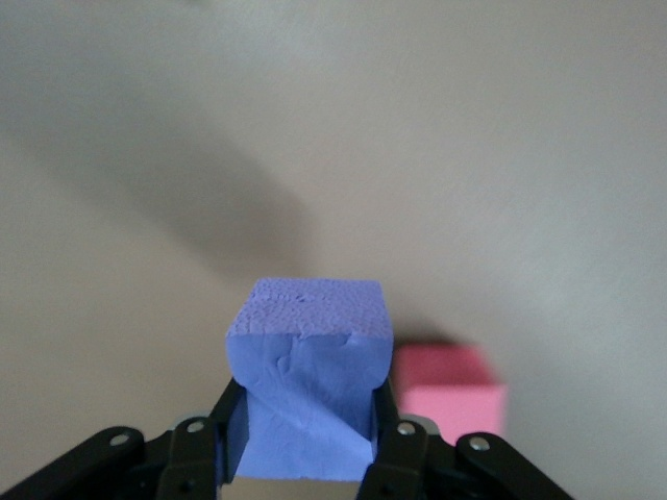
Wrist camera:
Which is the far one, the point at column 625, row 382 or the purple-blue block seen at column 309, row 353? the point at column 625, row 382
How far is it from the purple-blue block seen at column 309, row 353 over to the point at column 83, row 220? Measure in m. about 0.26 m
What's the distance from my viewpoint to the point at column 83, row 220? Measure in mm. about 304 mm
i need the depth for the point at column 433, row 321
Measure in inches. about 12 in
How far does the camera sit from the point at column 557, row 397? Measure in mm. about 317 mm
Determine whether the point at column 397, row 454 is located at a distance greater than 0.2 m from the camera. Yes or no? no
